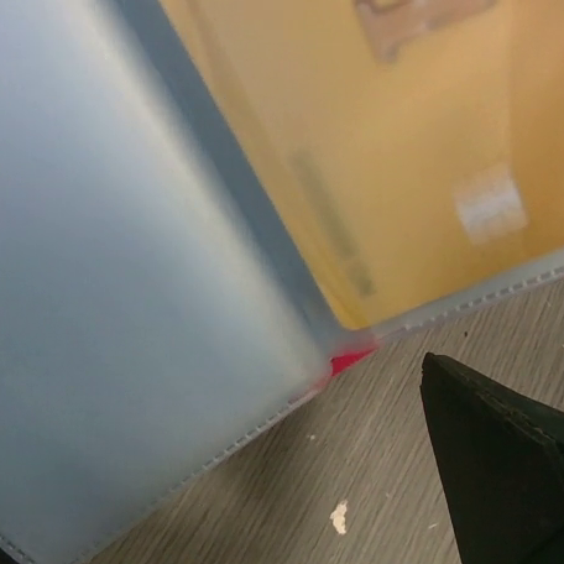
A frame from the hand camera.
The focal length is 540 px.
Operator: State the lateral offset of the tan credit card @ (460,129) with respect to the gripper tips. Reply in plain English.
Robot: Should be 1.1 inches to the right.
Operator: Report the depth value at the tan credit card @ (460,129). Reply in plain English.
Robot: 2.7 inches or so.
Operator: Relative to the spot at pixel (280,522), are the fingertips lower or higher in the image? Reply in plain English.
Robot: The fingertips are higher in the image.
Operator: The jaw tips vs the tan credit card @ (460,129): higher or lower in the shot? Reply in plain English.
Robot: The jaw tips are lower in the shot.
